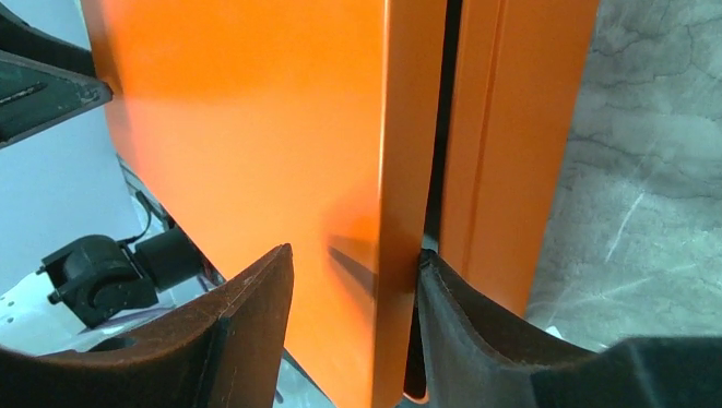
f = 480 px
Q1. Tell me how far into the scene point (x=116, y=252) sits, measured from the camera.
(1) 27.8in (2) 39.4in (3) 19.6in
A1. 3

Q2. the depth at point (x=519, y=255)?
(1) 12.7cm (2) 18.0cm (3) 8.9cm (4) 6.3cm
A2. 2

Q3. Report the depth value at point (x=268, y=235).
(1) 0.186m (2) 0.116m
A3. 1

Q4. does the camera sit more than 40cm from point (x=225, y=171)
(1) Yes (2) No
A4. 2

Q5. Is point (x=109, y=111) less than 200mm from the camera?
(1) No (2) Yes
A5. 1

